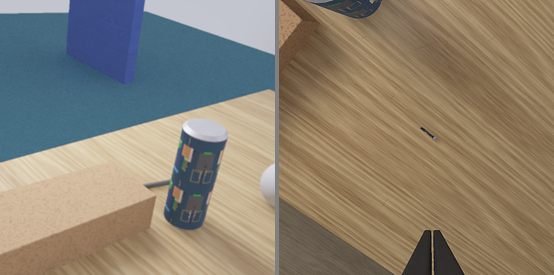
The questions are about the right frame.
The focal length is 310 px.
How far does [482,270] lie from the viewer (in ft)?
1.338

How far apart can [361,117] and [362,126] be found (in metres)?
0.010

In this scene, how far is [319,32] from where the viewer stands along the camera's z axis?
1.062ft

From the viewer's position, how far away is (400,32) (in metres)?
0.322

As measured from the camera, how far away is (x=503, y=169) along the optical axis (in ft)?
1.197

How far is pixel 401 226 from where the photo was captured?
0.390m

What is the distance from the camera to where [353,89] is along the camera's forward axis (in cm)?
34.0

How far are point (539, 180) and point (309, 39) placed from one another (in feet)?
1.008

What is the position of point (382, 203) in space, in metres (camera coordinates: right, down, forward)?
(-0.042, 0.082, 0.381)

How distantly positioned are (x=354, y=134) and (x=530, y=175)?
21.4 cm

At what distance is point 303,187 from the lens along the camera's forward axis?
0.377 m

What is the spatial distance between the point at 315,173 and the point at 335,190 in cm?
3.1

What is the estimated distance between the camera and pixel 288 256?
59.3 centimetres

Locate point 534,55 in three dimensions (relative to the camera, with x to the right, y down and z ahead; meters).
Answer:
(0.126, -0.088, 0.326)

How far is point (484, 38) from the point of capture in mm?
322

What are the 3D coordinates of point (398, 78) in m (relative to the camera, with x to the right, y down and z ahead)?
(-0.020, -0.064, 0.336)

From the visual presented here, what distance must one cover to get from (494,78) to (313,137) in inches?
8.50
